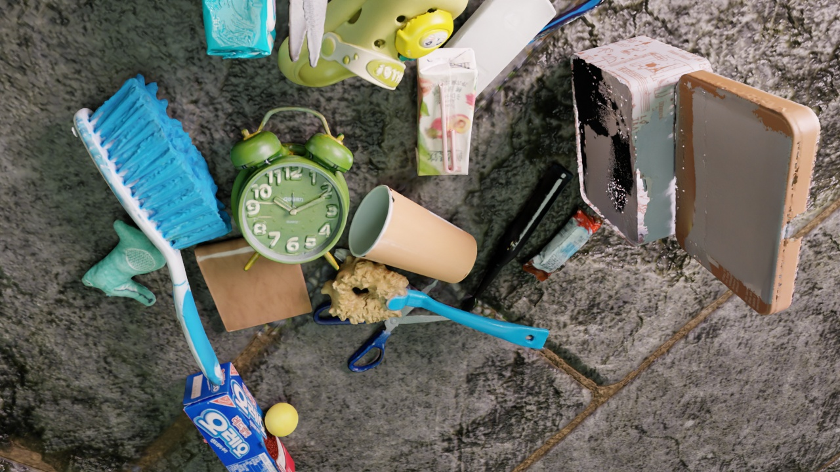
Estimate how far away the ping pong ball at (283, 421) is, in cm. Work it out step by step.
Opposite edges: (281, 402), (281, 436)
Physical size across the view ~ 4.3 cm
Size in pixels = 436 - 402 = 34 px
Focal length ~ 600 px
Distance = focal length * physical size / size in pixels = 600 * 4.3 / 34 = 75.9 cm
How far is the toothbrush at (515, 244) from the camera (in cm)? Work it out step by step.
Opposite edges: (564, 167), (463, 309)
Physical size across the view ~ 20.2 cm
Size in pixels = sqrt((564 - 463)**2 + (309 - 167)**2) = 174 px
Distance = focal length * physical size / size in pixels = 600 * 20.2 / 174 = 69.7 cm
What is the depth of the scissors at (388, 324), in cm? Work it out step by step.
Opposite edges: (313, 311), (433, 288)
Physical size across the view ~ 14.4 cm
Size in pixels = sqrt((433 - 313)**2 + (311 - 288)**2) = 122 px
Distance = focal length * physical size / size in pixels = 600 * 14.4 / 122 = 70.8 cm
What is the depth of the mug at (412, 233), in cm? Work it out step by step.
Opposite edges: (352, 219), (477, 254)
Physical size across the view ~ 13.8 cm
Size in pixels = sqrt((477 - 352)**2 + (254 - 219)**2) = 130 px
Distance = focal length * physical size / size in pixels = 600 * 13.8 / 130 = 63.7 cm
